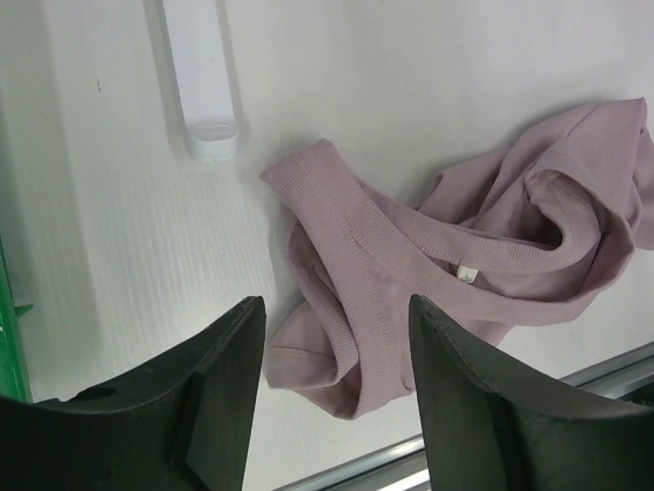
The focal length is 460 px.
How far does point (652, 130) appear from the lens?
1.315ft

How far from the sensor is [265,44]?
28.5 cm

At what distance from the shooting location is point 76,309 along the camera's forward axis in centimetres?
26.3

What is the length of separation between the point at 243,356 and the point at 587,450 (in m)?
0.085

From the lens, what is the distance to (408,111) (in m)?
0.321

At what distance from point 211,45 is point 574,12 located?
293 millimetres

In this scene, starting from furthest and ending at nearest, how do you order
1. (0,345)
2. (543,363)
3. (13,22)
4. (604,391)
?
1. (604,391)
2. (543,363)
3. (13,22)
4. (0,345)

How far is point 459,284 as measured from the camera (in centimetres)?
28.8

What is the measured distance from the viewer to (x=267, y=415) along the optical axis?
305 mm

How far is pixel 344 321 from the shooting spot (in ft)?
0.903

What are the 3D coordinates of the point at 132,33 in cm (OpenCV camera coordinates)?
(-11.1, -12.1, 26.0)

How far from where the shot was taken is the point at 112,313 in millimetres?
269

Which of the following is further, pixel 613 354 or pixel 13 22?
pixel 613 354

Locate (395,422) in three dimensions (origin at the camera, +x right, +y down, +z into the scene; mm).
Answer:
(50, 131, 338)

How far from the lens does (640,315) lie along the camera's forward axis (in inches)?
16.36

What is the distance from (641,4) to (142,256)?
1.470ft

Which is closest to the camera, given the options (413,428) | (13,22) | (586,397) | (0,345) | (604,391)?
(586,397)

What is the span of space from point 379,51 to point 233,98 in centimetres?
10.6

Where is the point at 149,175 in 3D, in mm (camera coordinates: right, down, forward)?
(-104, -41, 269)

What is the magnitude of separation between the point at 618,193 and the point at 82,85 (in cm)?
37.1

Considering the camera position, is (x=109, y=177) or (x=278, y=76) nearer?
(x=109, y=177)

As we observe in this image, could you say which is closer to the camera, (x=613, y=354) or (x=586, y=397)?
(x=586, y=397)

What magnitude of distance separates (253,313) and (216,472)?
1.77 inches
